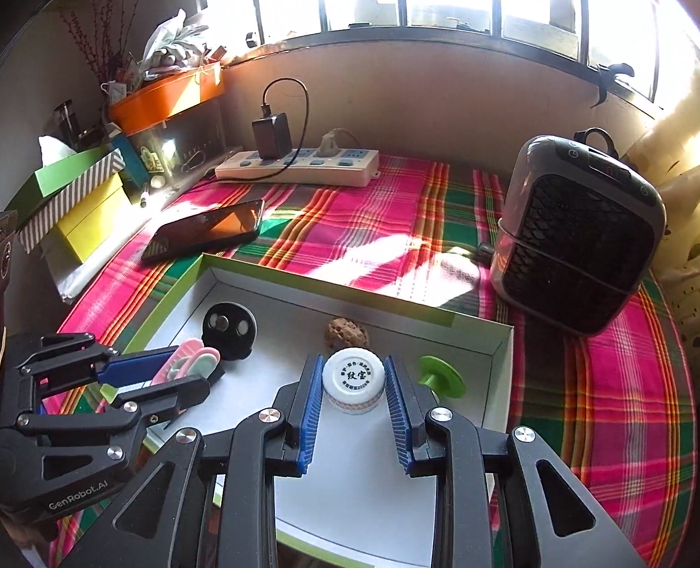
Q: Say how far the surface at <423, 272> is from the surface at <246, 220>.
[A] 40.7 cm
[B] 19.6 cm
[C] 84.5 cm
[D] 175.4 cm
A: B
Q: Give me the difference in range between the surface at <246, 220> and the surface at <423, 272>, the first being farther.
[A] 10.3 cm
[B] 3.4 cm
[C] 2.0 cm
[D] 5.9 cm
A: D
Q: Of the surface at <551, 422> and the surface at <413, 424>, is the latter farther from the camera?
[A] Yes
[B] No
A: B
Q: What's the depth of the surface at <540, 103> in this frame?
[A] 11.0 cm
[B] 17.2 cm
[C] 26.9 cm
[D] 42.1 cm
A: C
Q: Between the surface at <516, 380> and the surface at <413, 424>, what's the distance?
[A] 19.9 cm
[B] 47.4 cm
[C] 12.9 cm
[D] 30.7 cm
A: C
Q: Does the gap between the lens and the surface at <516, 380> exceed 7 cm?
[A] No
[B] Yes
A: B
Q: Need depth of the surface at <553, 267> from the camera.
[A] 56.1 cm
[B] 109.1 cm
[C] 14.9 cm
[D] 28.9 cm
A: C
